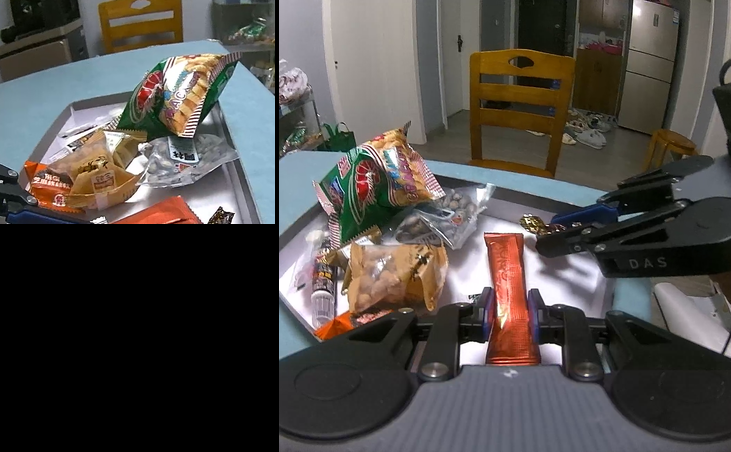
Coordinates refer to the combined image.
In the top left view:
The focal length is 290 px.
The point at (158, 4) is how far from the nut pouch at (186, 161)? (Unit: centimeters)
roughly 131.7 centimeters
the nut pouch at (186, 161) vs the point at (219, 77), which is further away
the point at (219, 77)
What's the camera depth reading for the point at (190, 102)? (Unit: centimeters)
roughly 24.4 centimeters
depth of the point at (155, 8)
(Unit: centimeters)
roughly 141.7 centimeters
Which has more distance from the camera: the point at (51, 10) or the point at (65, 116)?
the point at (51, 10)
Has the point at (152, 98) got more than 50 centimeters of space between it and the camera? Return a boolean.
false
